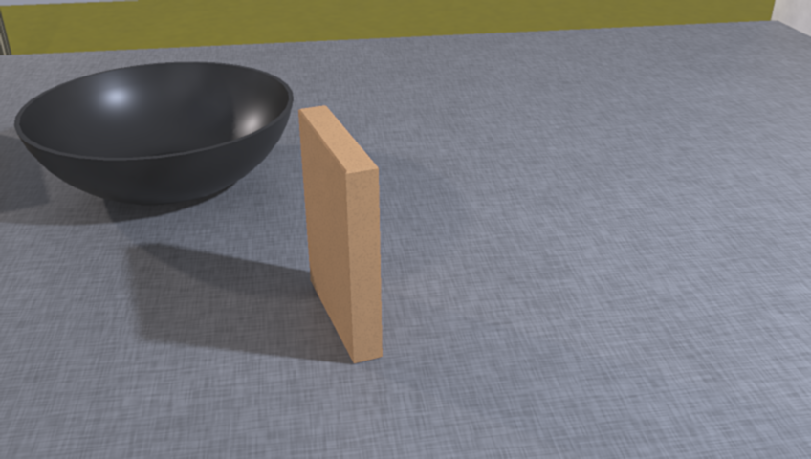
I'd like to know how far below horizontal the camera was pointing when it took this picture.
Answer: roughly 30°
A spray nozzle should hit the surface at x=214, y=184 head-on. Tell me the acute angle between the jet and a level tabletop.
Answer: roughly 42°
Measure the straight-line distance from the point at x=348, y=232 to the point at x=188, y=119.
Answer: roughly 29.3 centimeters
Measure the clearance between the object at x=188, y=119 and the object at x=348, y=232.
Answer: roughly 7.9 centimeters
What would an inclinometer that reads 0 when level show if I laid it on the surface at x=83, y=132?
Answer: roughly 50°
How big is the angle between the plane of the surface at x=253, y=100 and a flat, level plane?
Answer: roughly 61°
